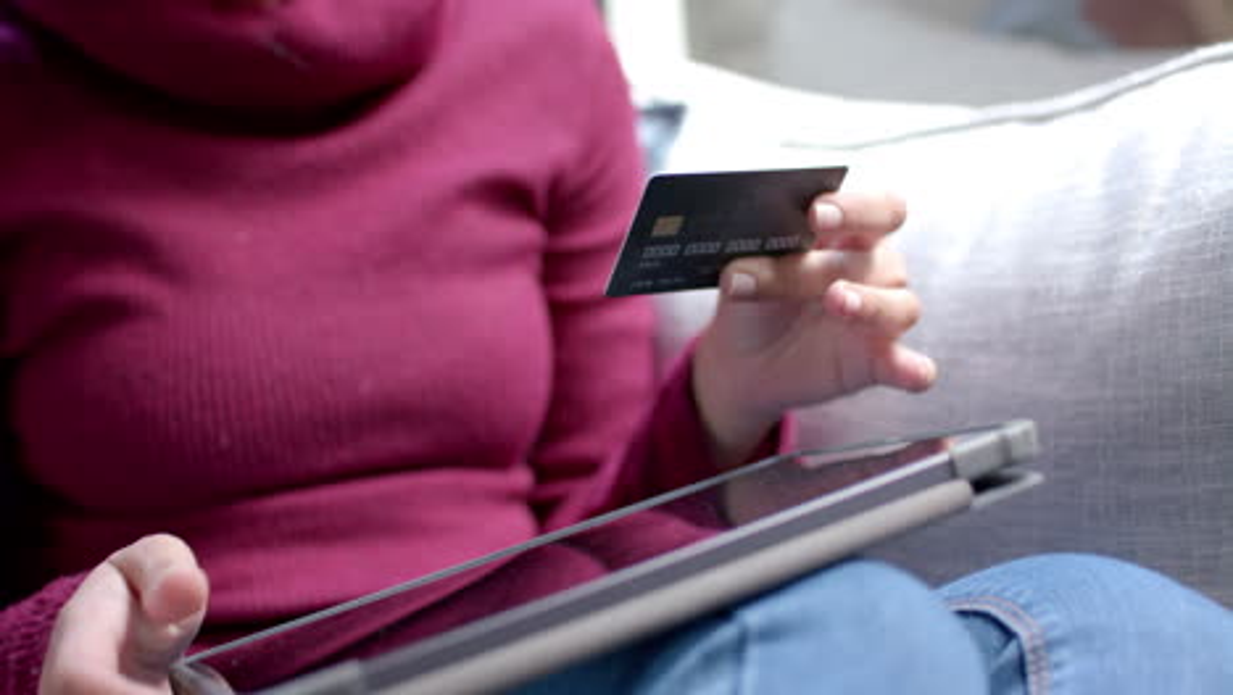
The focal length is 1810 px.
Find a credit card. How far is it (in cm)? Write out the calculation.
Pixel: (715, 225)
Opposite edges: (612, 269), (847, 172)
Span in pixels = √((847 − 612)² + (269 − 172)²) = 254 px
Physical span ≈ 8.3 cm
Distance from the camera = focal length × physical span ÷ span in pixels = 1810 × 8.3 ÷ 254 = 59.1 cm
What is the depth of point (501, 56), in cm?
78.3
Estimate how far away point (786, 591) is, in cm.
49.5
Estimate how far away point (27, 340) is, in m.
0.716
